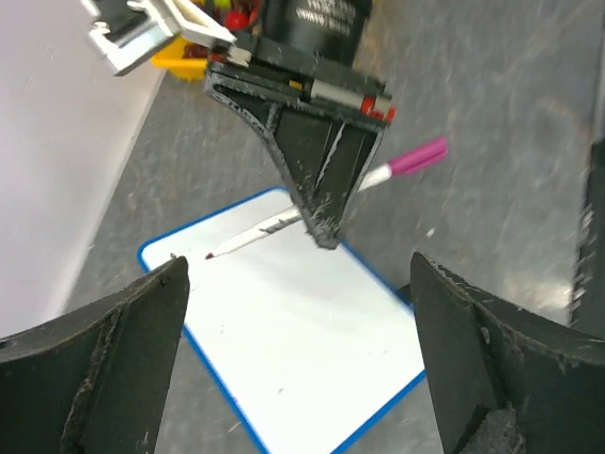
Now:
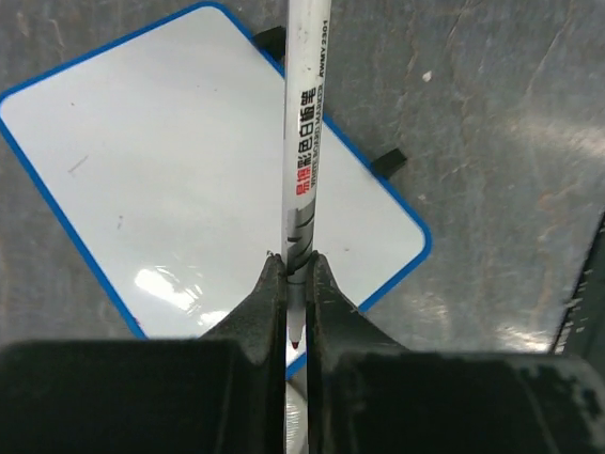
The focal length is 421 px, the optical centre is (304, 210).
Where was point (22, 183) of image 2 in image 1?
hidden
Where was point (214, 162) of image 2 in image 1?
[287, 291]
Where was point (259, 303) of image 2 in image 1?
on the gripper
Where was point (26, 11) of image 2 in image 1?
[136, 192]
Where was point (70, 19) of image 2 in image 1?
[169, 198]
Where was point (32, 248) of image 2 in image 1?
hidden
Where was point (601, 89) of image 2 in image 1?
[547, 238]
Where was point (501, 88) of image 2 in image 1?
[482, 239]
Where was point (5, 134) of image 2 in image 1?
[146, 270]
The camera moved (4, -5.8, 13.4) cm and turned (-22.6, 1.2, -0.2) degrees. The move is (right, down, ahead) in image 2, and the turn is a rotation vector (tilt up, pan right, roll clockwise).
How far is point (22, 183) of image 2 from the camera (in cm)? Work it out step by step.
Match in image 1: hidden, so can't triangulate
Estimated depth ≈ 51.9 cm
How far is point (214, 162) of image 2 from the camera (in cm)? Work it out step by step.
Match in image 1: (287, 291)
Lens distortion: small
With the camera's turn undone = (287, 291) rotated by (22.6, -1.2, 0.2) degrees = (278, 123)
Disparity in x = 278 − 214 = 64 px
Pixels from centre = 278 − 304 = -26 px
Depth = (focal length × move right − pixels from centre × move ahead) ÷ disparity = (421 × 4 − (-26) × 13.4) ÷ 64 = (1684 − (-348.4)) ÷ 64 = 2032.4 ÷ 64 = 31.8 cm
